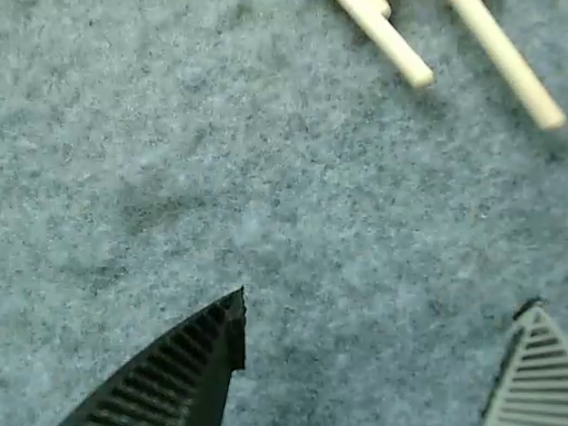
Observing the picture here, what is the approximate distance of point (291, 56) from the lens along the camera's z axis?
0.477 ft

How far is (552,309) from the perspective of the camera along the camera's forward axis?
0.416ft

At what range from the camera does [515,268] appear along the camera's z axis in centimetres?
12.9

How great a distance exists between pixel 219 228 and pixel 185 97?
0.135 ft

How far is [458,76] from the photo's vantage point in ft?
0.45

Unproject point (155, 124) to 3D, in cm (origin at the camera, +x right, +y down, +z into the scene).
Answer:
(-3.9, -2.7, 15.2)

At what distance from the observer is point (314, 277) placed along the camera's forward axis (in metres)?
0.14

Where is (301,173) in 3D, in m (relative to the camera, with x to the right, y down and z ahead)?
(0.005, -0.011, 0.142)

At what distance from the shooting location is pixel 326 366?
136mm

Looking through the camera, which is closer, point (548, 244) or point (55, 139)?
point (548, 244)

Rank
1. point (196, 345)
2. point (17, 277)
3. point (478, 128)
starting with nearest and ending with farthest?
point (196, 345) < point (478, 128) < point (17, 277)

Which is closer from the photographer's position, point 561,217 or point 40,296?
point 561,217

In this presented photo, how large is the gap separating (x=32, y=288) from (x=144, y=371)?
75 mm

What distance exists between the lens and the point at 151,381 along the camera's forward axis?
0.319ft

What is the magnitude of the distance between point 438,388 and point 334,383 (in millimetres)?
27

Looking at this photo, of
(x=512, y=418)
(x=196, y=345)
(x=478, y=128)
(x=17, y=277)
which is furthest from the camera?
(x=17, y=277)

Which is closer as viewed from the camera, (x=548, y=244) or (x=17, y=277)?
(x=548, y=244)

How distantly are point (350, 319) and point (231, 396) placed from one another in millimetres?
40

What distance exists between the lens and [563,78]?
0.13 meters

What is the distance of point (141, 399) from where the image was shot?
0.09 meters

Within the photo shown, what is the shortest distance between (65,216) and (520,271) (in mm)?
132

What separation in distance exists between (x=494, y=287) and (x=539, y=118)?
43 mm

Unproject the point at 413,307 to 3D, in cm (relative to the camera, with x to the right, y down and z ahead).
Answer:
(3.4, 2.5, 13.3)
